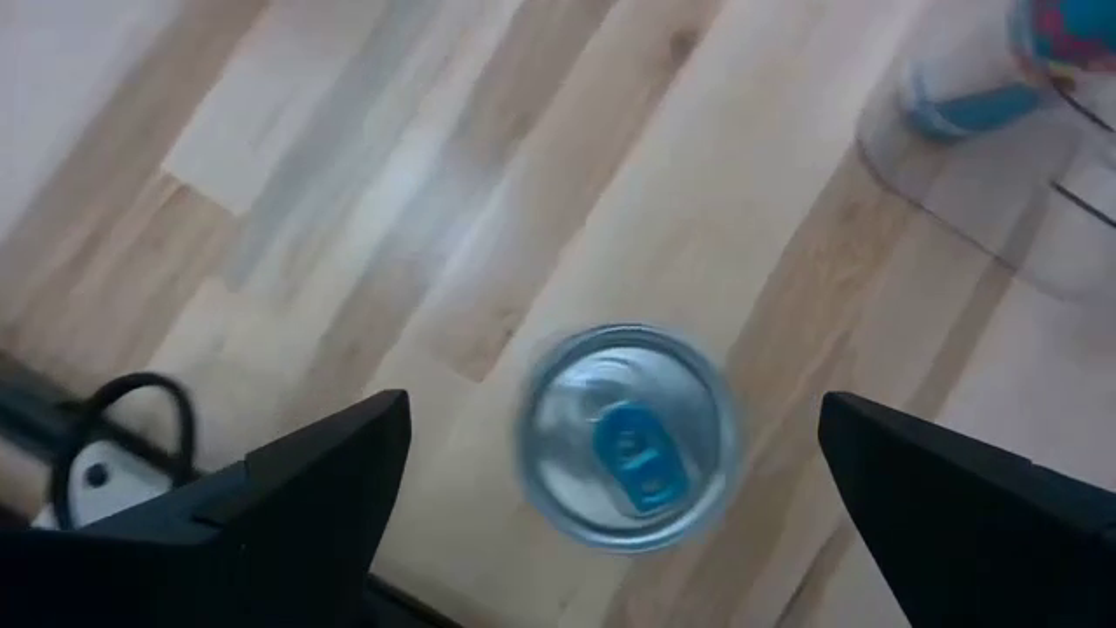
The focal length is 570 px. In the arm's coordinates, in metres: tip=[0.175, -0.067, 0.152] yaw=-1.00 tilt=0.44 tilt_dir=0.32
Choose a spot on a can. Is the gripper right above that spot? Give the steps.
Can: pixel (630, 447)
Going straight down, the gripper lands at: (600, 410)
Error right in the image ~ 0.007 m
Error up in the image ~ -0.008 m
Image right, in the arm's axes = (cos(yaw), sin(yaw)) = (cos(-1.00), sin(-1.00)) = (0.540, -0.841)
Image up, in the arm's axes = (-sin(yaw), cos(yaw)) = (0.841, 0.540)
Move = error right * image right + error up * image up = 0.007 * (0.540, -0.841) + (-0.008) * (0.841, 0.540) = (-0.003, -0.010) m
New position = tip + move = (0.175, -0.067) + (-0.003, -0.010) = (0.172, -0.077) m
Length of the move = sqrt((-0.003)**2 + (-0.010)**2) = 0.010 m
Lined up (within 0.02 m)? 0.010 < 0.02, so yes
